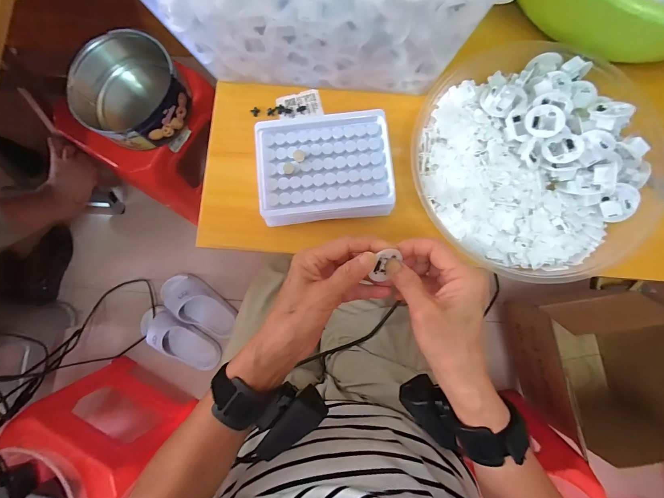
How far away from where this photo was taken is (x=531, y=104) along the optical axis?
0.308 meters

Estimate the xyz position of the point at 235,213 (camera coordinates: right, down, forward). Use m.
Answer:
(-0.109, -0.040, 0.357)

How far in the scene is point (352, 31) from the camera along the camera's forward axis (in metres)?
0.265

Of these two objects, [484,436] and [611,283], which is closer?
[484,436]

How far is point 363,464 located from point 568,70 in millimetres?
429

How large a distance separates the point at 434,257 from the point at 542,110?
0.190 m

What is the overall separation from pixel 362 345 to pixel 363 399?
0.067m

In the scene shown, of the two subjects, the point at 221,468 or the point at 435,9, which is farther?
the point at 221,468

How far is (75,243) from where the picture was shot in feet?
2.882

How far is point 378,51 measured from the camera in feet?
0.935

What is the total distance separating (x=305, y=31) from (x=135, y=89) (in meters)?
0.560

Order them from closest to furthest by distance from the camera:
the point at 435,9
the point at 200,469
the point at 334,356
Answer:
the point at 435,9 < the point at 200,469 < the point at 334,356

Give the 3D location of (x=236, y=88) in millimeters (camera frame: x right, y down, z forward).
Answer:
(-109, -184, 361)

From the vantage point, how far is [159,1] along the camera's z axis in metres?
0.259

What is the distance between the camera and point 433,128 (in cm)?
31.7

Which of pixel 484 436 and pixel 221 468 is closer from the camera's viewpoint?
pixel 484 436

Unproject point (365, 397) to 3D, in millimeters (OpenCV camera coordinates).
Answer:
(42, 185, 391)

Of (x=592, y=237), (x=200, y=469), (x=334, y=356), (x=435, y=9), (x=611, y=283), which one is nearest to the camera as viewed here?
(x=435, y=9)

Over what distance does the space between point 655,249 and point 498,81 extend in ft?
0.796

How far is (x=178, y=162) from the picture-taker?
661 millimetres

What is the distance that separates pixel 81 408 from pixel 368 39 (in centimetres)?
103.7

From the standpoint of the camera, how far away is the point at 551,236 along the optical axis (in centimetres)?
30.6

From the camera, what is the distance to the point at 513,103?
0.320 m
